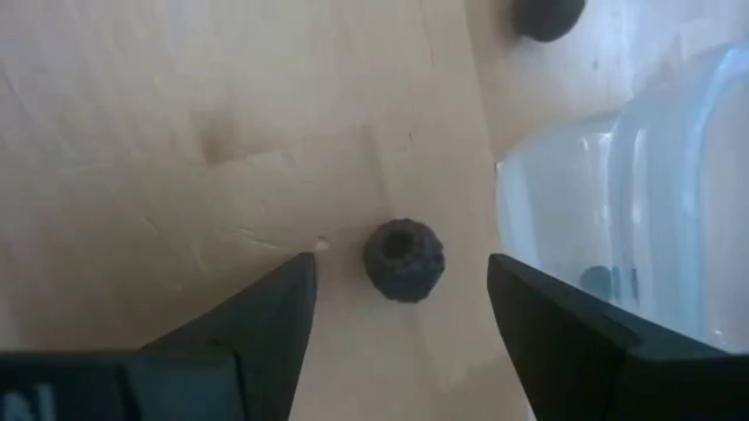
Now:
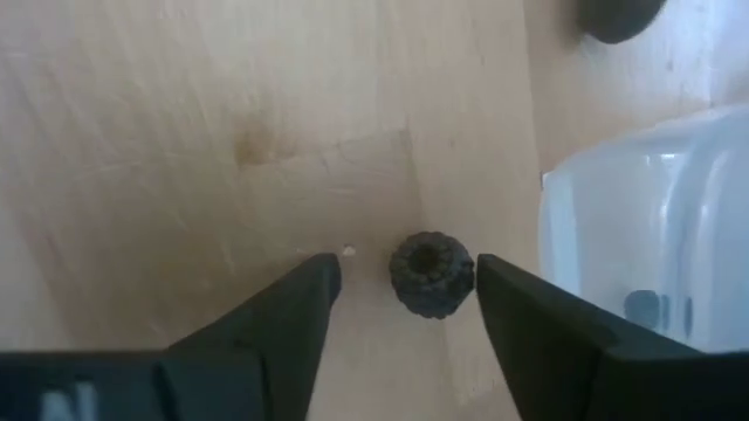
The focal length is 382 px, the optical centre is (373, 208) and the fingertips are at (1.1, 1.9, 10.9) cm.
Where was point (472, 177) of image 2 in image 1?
[429, 167]
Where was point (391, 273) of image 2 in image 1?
[366, 261]
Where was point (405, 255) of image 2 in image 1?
[378, 243]
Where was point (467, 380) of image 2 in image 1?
[444, 365]
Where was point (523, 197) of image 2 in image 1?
[476, 184]
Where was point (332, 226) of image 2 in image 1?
[302, 218]
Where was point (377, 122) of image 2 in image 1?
[339, 118]
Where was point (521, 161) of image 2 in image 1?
[474, 152]
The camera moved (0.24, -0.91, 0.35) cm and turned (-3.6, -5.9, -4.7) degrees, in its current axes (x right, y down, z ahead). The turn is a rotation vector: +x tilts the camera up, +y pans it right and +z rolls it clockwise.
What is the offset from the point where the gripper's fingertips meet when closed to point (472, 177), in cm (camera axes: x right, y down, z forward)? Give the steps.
Match in image 1: (429, 167)
Lens distortion: small
Without the rotation = (429, 167) rotated by (3.6, 5.9, 4.7) degrees = (475, 148)
Shift in y = 148 - 177 = -29 px
Pixels from centre = 148 - 208 = -60 px
Depth = (focal length * move down - pixels from centre * move ahead) / shift = (382 * (-0.91) - (-60) * 0.35) / (-29) = (-347.62 - (-21)) / (-29) = -326.62 / (-29) = 11.3 cm
Right of the camera = (x - centre x) * depth / focal length = (472 - 373) * 11.3 / 382 = 2.9 cm
Down from the camera = (y - centre y) * depth / focal length = (177 - 208) * 11.3 / 382 = -0.9 cm
From the fingertips = (right, down, depth) - fingertips = (2.9, -0.9, 11.3) - (1.1, 1.9, 10.9) = (1.8, -2.8, 0.4) cm
Is that point where the fingertips would close? no
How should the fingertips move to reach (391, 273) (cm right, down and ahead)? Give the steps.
Match in image 1: (366, 261)
Lens distortion: small
Without the rotation = (366, 261) rotated by (3.6, 5.9, 4.7) degrees = (402, 238)
Shift in y = 238 - 273 = -35 px
Pixels from centre = 238 - 208 = 30 px
Depth = (focal length * move down - pixels from centre * move ahead) / shift = (382 * (-0.91) - 30 * 0.35) / (-35) = (-347.62 - 10.5) / (-35) = -358.12 / (-35) = 10.2 cm
Right of the camera = (x - centre x) * depth / focal length = (391 - 373) * 10.2 / 382 = 0.5 cm
Down from the camera = (y - centre y) * depth / focal length = (273 - 208) * 10.2 / 382 = 1.7 cm
From the fingertips = (right, down, depth) - fingertips = (0.5, 1.7, 10.2) - (1.1, 1.9, 10.9) = (-0.6, -0.2, -0.7) cm
Is that point where the fingertips would close? yes
